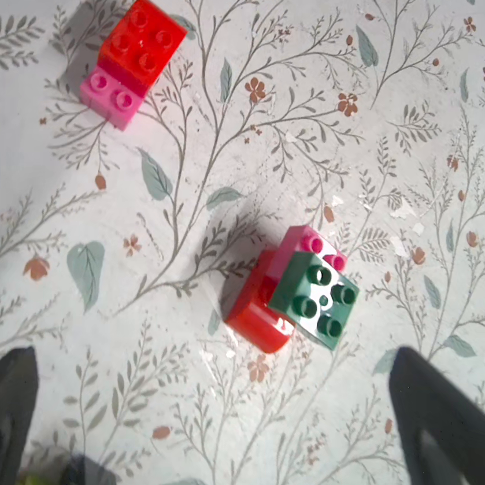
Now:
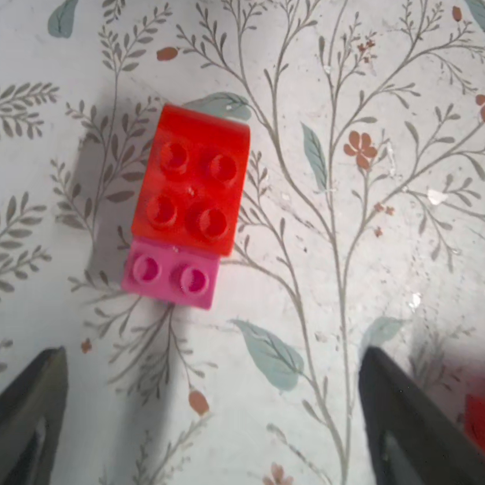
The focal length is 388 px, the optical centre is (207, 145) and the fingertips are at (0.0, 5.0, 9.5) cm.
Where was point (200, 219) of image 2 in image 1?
[141, 57]
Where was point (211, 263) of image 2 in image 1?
[138, 97]
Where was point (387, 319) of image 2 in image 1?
[232, 190]
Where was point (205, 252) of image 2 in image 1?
[138, 85]
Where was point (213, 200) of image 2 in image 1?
[152, 52]
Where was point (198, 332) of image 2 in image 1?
[114, 144]
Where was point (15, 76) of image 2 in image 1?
out of view
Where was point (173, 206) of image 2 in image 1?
[128, 44]
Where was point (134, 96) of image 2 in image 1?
out of view
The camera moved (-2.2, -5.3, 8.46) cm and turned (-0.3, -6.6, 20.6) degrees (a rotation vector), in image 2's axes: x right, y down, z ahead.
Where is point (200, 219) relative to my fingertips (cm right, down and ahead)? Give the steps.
Match in image 1: (141, 57)
Lens distortion: small, but non-square pixels can throw off triangulation
Depth by eye ~ 12.1 cm
Right of the camera = (x - centre x) * depth / focal length = (200 - 207) * 12.1 / 388 = -0.2 cm
Down from the camera = (y - centre y) * depth / focal length = (219 - 145) * 12.1 / 388 = 2.3 cm
From the fingertips = (right, down, depth) - fingertips = (-0.2, 2.3, 12.1) - (0.0, 5.0, 9.5) = (-0.2, -2.7, 2.6) cm
Would the fingertips close on that exact spot? no
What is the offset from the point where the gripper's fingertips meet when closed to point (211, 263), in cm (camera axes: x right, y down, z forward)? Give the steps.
Match in image 1: (138, 97)
Lens distortion: small
Without the rotation = (138, 97) rotated by (0.3, 6.6, -20.6) degrees = (170, 115)
Shift in y = 115 - 263 = -148 px
Pixels from centre = 115 - 145 = -30 px
Depth = (focal length * move down - pixels from centre * move ahead) / shift = (388 * (-5.3) - (-30) * 8.46) / (-148) = (-2056.4 - (-253.8)) / (-148) = -1802.6 / (-148) = 12.2 cm
Right of the camera ~ 0.1 cm
Down from the camera ~ 3.5 cm
From the fingertips = (right, down, depth) - fingertips = (0.1, 3.5, 12.2) - (0.0, 5.0, 9.5) = (0.1, -1.5, 2.7) cm
Would the fingertips close on that exact spot? no
